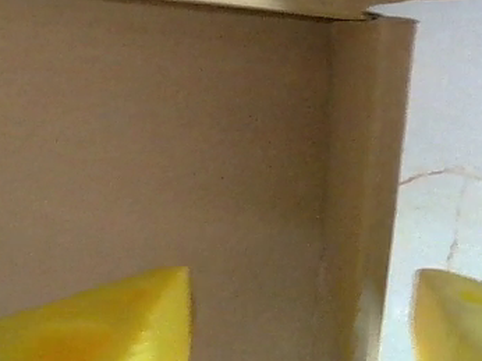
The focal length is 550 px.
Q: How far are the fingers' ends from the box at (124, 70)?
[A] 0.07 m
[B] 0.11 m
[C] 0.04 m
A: [A] 0.07 m
